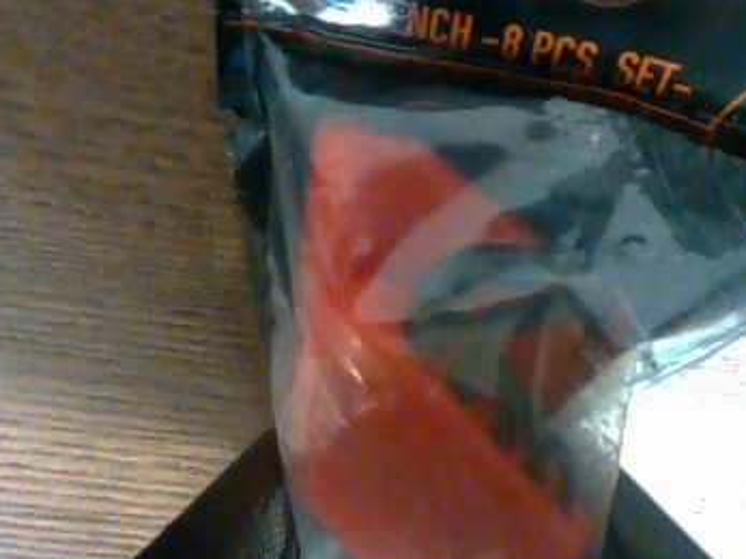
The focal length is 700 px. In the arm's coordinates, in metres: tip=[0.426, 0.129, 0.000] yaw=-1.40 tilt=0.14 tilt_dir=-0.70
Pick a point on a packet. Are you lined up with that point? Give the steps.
Packet: pixel (641, 63)
Where the gripper would land: (418, 437)
Error right in the picture ≈ 0.023 m
Error up in the picture ≈ 0.054 m
Picture right, in the arm's axes = (cos(yaw), sin(yaw)) = (cos(-1.40), sin(-1.40)) = (0.170, -0.985)
Picture up, in the arm's axes = (-sin(yaw), cos(yaw)) = (0.985, 0.170)
Move = error right · picture right + error up · picture up = 0.023 · (0.170, -0.985) + 0.054 · (0.985, 0.170) = (0.057, -0.013) m
Goal = tip + move = (0.426, 0.129) + (0.057, -0.013) = (0.483, 0.116) m
Length of the move = √(0.057² + (-0.013)²) = 0.058 m
Lined up (within 0.02 m)? 0.058 ≥ 0.02, so no
